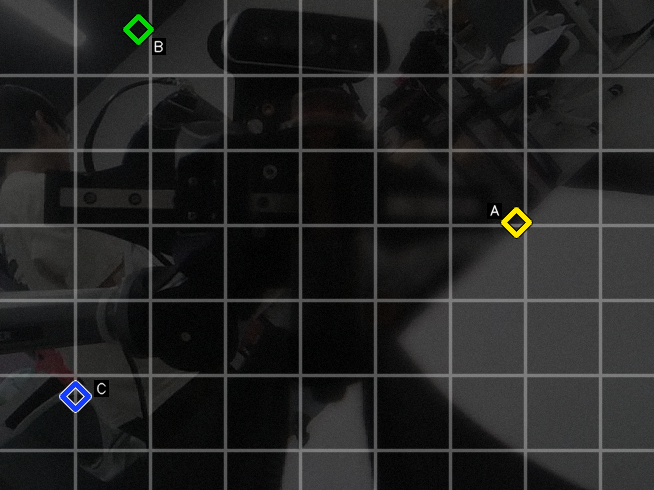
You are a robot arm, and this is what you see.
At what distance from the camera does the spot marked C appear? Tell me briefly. Relative to the camera, the spot marked C sits at a depth of 2.21 m.
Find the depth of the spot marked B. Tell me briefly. Looking through the camera, the spot marked B is about 4.72 m away.
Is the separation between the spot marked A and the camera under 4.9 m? Yes.
